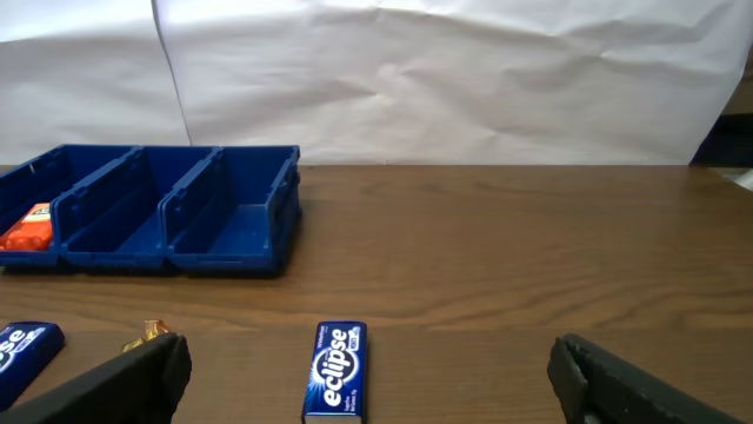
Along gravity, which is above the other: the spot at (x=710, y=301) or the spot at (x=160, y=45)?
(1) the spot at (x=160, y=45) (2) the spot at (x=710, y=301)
1
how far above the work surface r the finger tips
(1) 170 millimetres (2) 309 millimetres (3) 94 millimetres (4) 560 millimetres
1
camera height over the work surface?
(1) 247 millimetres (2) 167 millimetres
1
